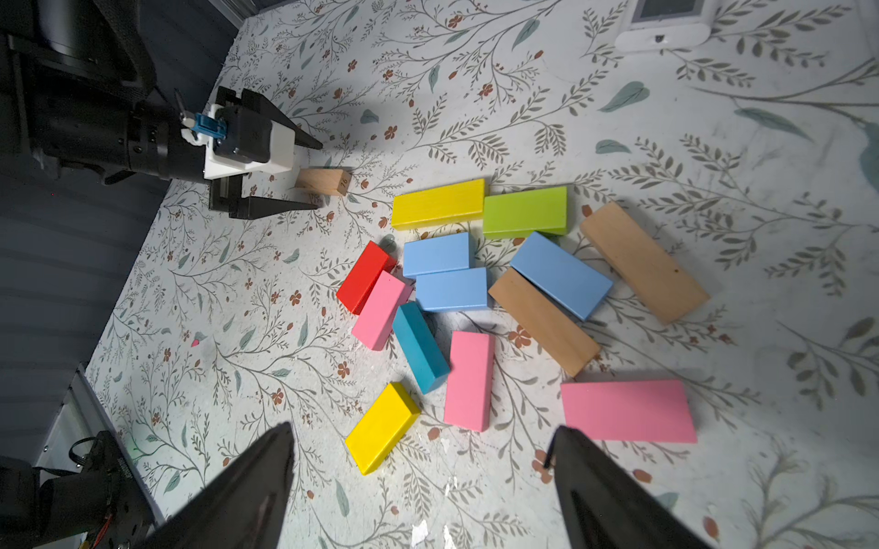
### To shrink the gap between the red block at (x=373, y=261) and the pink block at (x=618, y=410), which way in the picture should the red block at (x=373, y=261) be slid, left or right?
right

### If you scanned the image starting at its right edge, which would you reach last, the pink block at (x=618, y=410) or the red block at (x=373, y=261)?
the red block

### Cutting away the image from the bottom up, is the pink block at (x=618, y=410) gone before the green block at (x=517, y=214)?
yes

